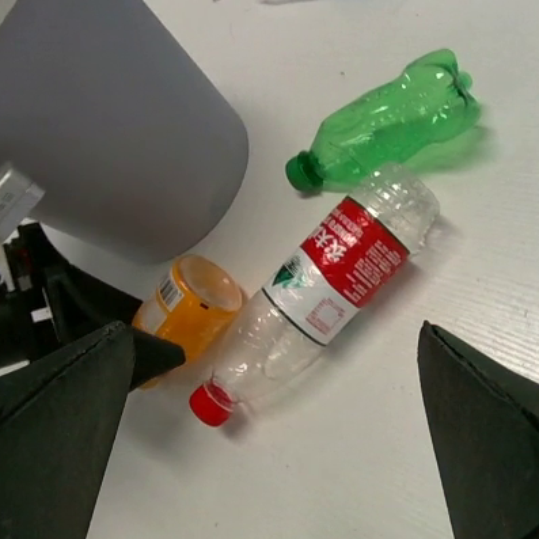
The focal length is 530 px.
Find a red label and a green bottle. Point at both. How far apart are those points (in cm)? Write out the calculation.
Red label: at (353, 249), depth ≈ 35.3 cm
Green bottle: at (425, 106), depth ≈ 37.2 cm
Difference across the image ≈ 11.4 cm
Depth difference = 37.2 - 35.3 = 1.9 cm
Straight-line distance = √(difference across the image² + depth difference²) = √(11.4² + 1.9²) = 11.6 cm
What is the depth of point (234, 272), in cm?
47.8
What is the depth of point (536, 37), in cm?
40.9
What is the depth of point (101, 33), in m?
0.35
